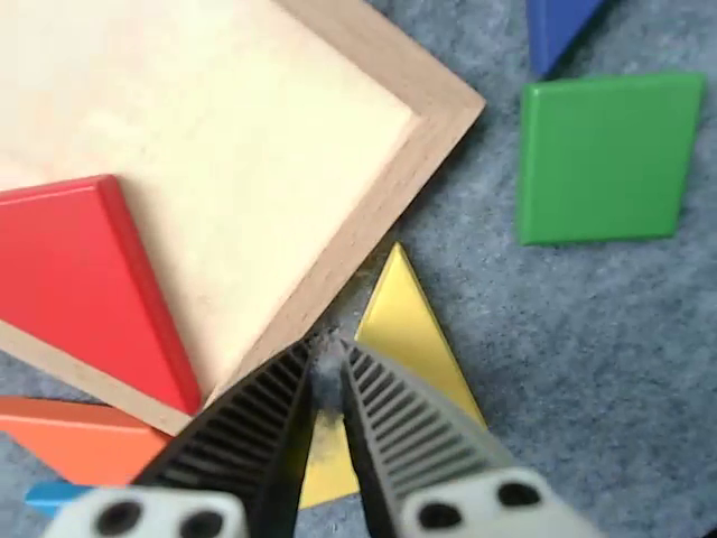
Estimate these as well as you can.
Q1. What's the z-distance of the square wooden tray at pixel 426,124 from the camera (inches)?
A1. About 4.2in from the camera.

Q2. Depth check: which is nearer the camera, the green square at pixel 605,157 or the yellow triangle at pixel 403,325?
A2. The closer one is the green square.

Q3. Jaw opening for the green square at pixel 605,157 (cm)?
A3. It's about 3.3cm across.

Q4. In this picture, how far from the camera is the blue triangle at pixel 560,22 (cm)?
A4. Its depth is about 9.4cm.

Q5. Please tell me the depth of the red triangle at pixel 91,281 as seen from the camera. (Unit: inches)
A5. I'd estimate 4.8in.

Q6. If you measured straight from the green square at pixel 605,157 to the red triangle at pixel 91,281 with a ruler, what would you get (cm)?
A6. Looks like 11.9cm.

